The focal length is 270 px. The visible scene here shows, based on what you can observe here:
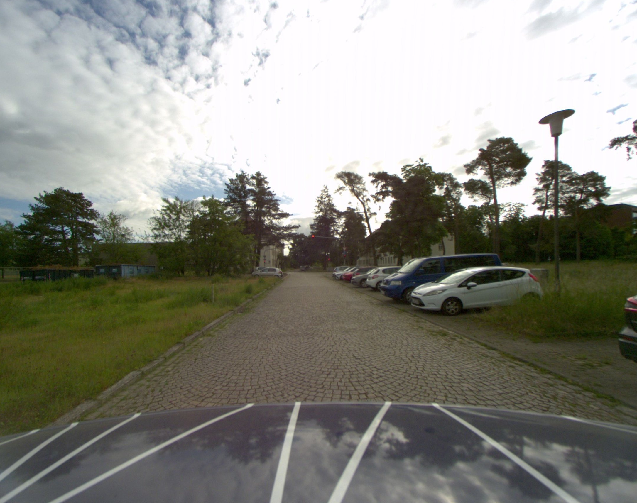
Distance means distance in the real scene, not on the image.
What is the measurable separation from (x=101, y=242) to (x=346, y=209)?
57055 mm

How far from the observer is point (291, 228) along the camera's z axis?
5493 centimetres

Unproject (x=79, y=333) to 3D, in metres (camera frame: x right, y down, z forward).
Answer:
(-6.09, 2.09, 6.22)

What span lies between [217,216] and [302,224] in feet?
80.5

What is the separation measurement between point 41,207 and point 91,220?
29.6ft

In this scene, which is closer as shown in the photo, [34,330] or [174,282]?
[34,330]

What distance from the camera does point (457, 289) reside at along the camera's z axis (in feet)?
28.1

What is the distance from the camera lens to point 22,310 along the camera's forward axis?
8.07 m

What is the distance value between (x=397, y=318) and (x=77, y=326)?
9.26 metres

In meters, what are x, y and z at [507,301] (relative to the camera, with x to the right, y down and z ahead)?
(5.77, 1.58, 8.62)

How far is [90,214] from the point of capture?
55279 mm

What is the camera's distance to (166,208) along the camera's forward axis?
3204 cm

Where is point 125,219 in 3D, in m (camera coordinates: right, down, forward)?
(-42.50, -7.05, 55.95)

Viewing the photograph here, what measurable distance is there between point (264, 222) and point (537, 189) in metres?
57.6

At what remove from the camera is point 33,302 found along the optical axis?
11.9m

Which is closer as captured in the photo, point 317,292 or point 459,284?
point 459,284

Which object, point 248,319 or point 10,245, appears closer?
point 248,319

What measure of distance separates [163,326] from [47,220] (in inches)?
2531

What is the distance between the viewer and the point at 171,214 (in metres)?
30.1

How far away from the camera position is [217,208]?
31.0 m

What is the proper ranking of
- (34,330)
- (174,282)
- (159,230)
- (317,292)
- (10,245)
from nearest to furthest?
(34,330)
(317,292)
(174,282)
(159,230)
(10,245)

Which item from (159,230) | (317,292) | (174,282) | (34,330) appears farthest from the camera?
(159,230)

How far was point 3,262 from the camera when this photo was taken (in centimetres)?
5074
